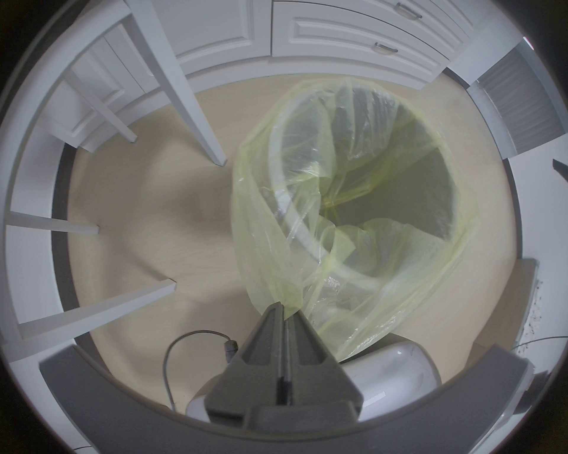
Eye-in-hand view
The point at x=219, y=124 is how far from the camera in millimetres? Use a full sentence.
From the lens, the point at x=219, y=124 is about 363 millimeters away.
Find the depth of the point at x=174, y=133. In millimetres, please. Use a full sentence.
Looking through the camera, the point at x=174, y=133 is about 352 millimeters away.
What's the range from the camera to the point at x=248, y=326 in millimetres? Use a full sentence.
The point at x=248, y=326 has a depth from the camera of 324 millimeters.
